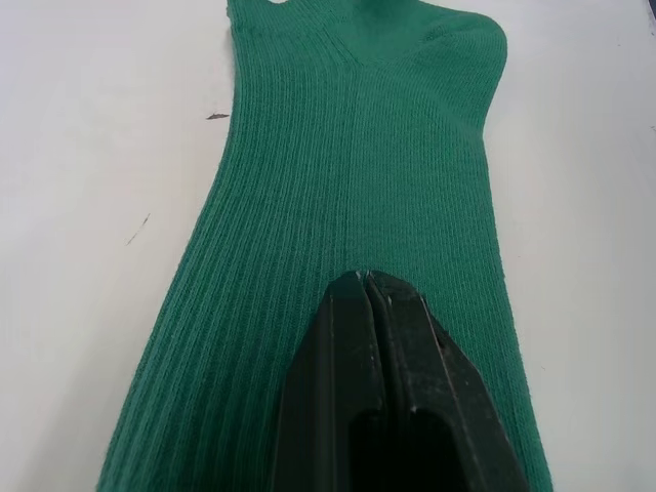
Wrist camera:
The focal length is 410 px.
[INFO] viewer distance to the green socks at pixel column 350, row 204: 10.8 cm.
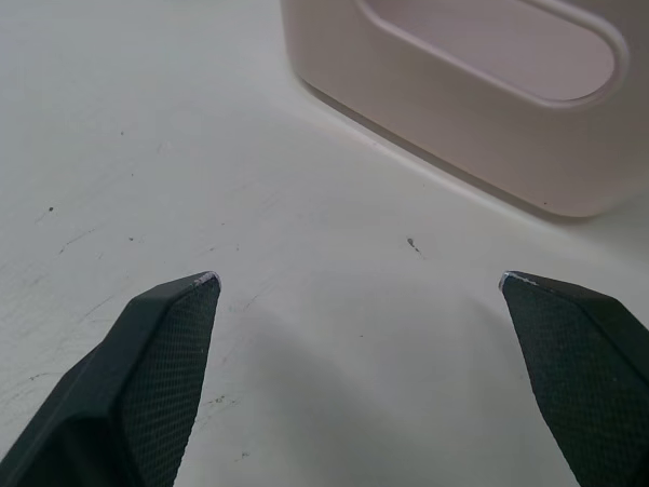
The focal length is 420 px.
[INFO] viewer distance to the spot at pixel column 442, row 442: 11.1 cm.
